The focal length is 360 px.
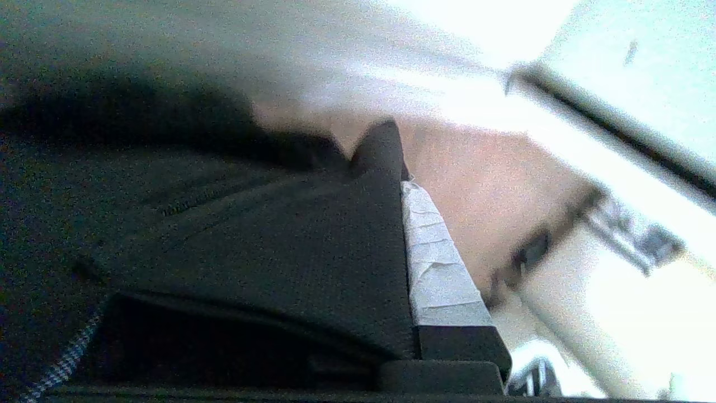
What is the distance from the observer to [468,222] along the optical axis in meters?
1.02

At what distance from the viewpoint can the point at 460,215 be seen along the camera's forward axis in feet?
3.06

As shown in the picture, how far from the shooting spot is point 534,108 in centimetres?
50.3

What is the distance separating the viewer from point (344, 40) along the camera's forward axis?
0.30 meters

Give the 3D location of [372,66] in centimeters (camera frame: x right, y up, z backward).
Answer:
(1.1, 13.3, -34.0)

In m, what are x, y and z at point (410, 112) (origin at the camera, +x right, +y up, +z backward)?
(0.059, 0.112, -0.424)

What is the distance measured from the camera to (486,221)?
111.0 cm

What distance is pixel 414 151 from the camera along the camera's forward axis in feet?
2.05

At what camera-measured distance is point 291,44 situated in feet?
0.90

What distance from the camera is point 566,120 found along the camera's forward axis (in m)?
0.48

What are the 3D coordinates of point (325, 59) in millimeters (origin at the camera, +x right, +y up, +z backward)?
(-29, 123, -301)

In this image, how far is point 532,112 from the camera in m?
0.51
